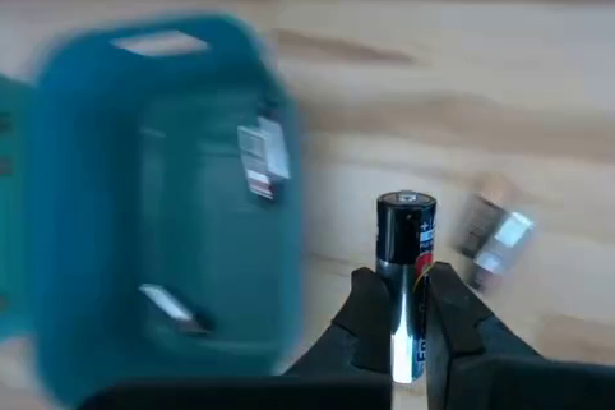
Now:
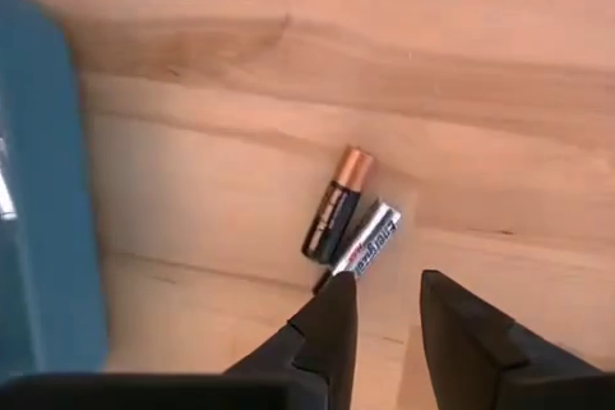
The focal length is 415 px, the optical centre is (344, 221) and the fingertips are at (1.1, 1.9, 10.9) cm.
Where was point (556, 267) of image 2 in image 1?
out of view
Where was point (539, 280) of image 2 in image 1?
out of view
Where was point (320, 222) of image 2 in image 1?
[474, 229]
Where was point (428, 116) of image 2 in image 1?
[546, 155]
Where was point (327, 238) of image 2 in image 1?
[479, 240]
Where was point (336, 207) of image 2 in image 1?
[486, 217]
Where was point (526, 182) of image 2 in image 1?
out of view
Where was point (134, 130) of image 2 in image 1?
[339, 171]
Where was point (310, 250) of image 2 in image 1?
[466, 249]
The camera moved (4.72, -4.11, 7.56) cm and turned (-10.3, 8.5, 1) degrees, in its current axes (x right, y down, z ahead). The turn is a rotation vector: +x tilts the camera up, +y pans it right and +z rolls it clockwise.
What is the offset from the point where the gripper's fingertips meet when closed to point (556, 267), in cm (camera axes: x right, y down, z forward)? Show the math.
Match in image 1: out of view, so can't triangulate
Depth by eye ~ 16.9 cm
Right of the camera = (x - centre x) * depth / focal length = (556 - 344) * 16.9 / 415 = 8.6 cm
Down from the camera = (y - centre y) * depth / focal length = (267 - 221) * 16.9 / 415 = 1.9 cm
Offset = (right, down, depth) - fingertips = (8.6, 1.9, 16.9) - (1.1, 1.9, 10.9) = (7.5, 0.0, 6.0) cm
Between the fingers? no
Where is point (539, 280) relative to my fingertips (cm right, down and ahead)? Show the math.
Match in image 1: out of view, so can't triangulate
Depth by eye ~ 17.1 cm
Right of the camera = (x - centre x) * depth / focal length = (539 - 344) * 17.1 / 415 = 8.0 cm
Down from the camera = (y - centre y) * depth / focal length = (280 - 221) * 17.1 / 415 = 2.4 cm
Offset = (right, down, depth) - fingertips = (8.0, 2.4, 17.1) - (1.1, 1.9, 10.9) = (6.9, 0.5, 6.2) cm
Between the fingers? no
